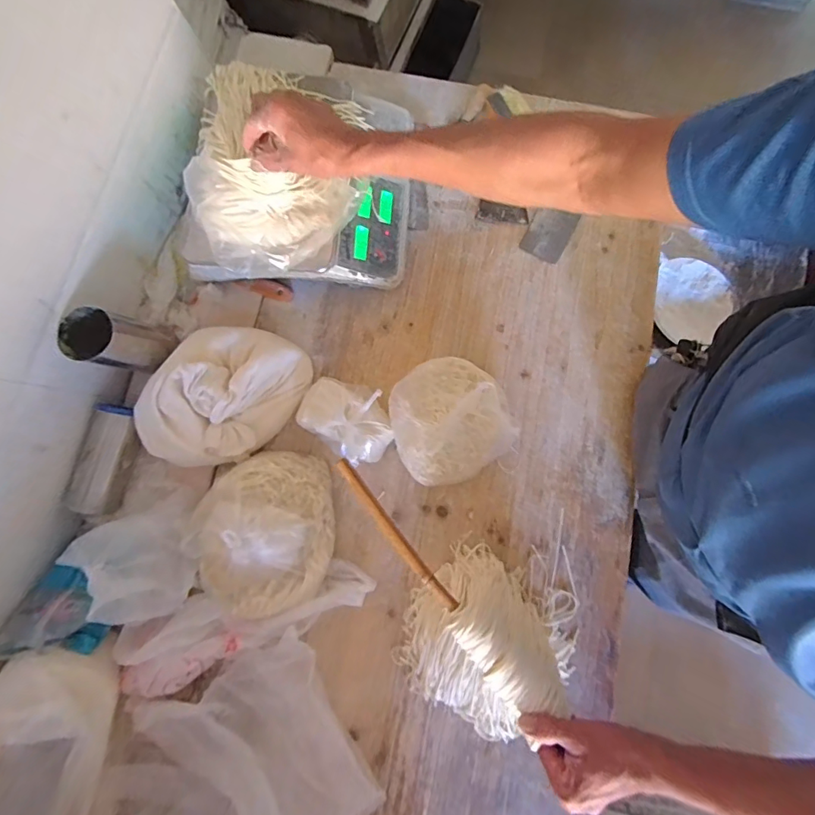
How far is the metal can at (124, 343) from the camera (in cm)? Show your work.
Edge pixels: (57, 329), (174, 348)
Real span ≈ 17.2 cm
Apparent span = √((174 − 57)² + (348 − 329)²) = 119 px
Focal length ≈ 470 px
Distance from the camera = focal length × real span ÷ apparent span = 470 × 17.2 ÷ 119 = 67.9 cm
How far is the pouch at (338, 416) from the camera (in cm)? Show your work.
Edge pixels: (309, 388), (390, 445)
Real span ≈ 14.9 cm
Apparent span = √((390 − 309)² + (445 − 388)²) = 99 px
Distance from the camera = focal length × real span ÷ apparent span = 470 × 14.9 ÷ 99 = 70.7 cm
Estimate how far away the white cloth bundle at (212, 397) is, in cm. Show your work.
Edge pixels: (138, 397), (303, 397)
Real span ≈ 24.7 cm
Apparent span = 303 − 138 = 165 px
Distance from the camera = focal length × real span ÷ apparent span = 470 × 24.7 ÷ 165 = 70.4 cm
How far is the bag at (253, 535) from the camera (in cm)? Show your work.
Edge pixels: (261, 451), (261, 619)
Real span ≈ 23.4 cm
Apparent span = 619 − 451 = 168 px
Distance from the camera = focal length × real span ÷ apparent span = 470 × 23.4 ÷ 168 = 65.5 cm
